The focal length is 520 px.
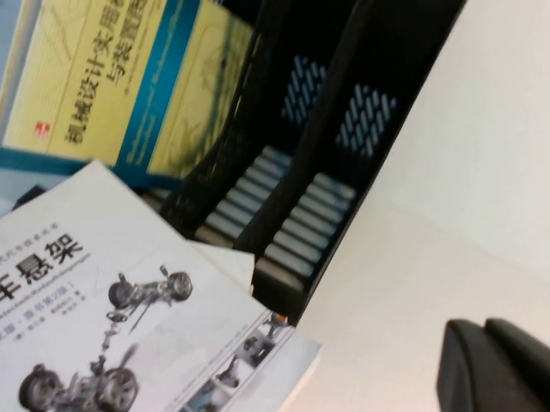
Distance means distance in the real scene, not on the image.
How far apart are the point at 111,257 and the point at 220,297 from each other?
9.2 cm

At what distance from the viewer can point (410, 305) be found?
59.5 cm

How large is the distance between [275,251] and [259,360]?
0.223 meters

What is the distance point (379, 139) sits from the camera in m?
0.626

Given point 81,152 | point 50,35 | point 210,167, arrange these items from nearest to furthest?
point 50,35
point 81,152
point 210,167

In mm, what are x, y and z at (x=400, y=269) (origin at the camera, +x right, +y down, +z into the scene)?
(153, 62, 623)

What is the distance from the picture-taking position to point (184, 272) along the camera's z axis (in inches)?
16.53

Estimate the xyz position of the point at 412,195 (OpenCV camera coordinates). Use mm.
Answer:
(177, -28, 659)

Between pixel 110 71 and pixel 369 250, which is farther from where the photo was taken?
pixel 369 250

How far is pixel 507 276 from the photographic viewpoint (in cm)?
64.9

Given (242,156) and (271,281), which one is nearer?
(271,281)

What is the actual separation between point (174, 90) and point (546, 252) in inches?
18.51

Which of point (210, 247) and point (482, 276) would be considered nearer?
point (210, 247)

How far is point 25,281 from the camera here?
388 mm

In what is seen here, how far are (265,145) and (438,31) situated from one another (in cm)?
26.5

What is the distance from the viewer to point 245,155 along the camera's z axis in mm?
657

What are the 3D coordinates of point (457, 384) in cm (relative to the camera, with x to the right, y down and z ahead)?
(3.6, 3.3, 10.4)

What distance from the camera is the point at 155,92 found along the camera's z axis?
53.1cm

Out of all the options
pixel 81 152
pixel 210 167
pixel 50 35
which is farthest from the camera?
pixel 210 167

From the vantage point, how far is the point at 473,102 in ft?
1.807

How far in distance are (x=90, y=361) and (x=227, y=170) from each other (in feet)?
1.029

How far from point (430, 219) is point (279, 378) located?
1.215 feet

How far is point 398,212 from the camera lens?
678mm
